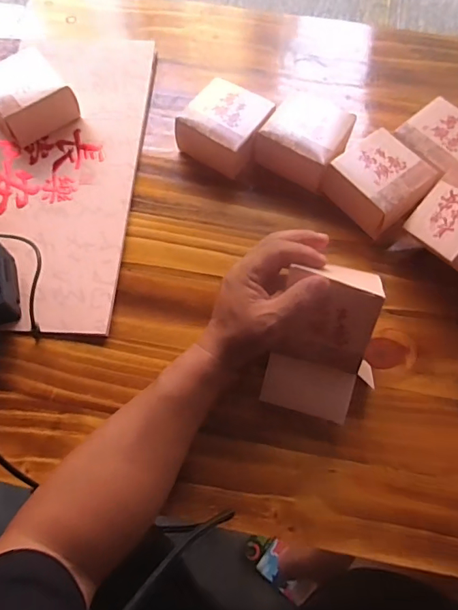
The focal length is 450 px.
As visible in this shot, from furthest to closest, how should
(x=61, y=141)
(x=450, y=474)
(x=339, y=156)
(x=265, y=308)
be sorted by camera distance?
(x=61, y=141), (x=339, y=156), (x=450, y=474), (x=265, y=308)

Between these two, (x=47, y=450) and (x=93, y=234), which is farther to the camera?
(x=93, y=234)

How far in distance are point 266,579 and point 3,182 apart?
39.08 inches

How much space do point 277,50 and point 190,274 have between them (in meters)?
0.37

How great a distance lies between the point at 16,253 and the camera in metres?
0.51

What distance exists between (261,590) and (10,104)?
3.557 ft

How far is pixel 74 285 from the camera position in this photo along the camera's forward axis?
503mm

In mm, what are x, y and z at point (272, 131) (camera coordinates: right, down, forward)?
(51, -200, 523)

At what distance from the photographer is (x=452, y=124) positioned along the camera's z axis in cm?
53.1

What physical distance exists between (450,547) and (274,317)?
0.27 meters

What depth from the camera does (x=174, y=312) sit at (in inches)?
19.44

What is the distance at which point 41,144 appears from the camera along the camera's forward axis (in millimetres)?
581

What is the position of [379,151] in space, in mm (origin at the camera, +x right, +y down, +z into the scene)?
(170, -174, 512)

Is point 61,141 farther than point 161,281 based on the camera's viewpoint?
Yes

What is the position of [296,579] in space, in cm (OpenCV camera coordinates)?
(15.1, 61.1, 100.9)

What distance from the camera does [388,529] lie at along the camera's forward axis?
42.0 centimetres

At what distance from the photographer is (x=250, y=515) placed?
42.1 cm

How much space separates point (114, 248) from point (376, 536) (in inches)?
15.66

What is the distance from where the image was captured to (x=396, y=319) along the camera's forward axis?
0.49 m

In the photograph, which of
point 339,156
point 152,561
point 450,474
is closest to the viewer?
point 450,474

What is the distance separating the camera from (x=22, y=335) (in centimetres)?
48.4

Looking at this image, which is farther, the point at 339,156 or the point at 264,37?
the point at 264,37

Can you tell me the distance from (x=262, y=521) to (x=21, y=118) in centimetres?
52.6
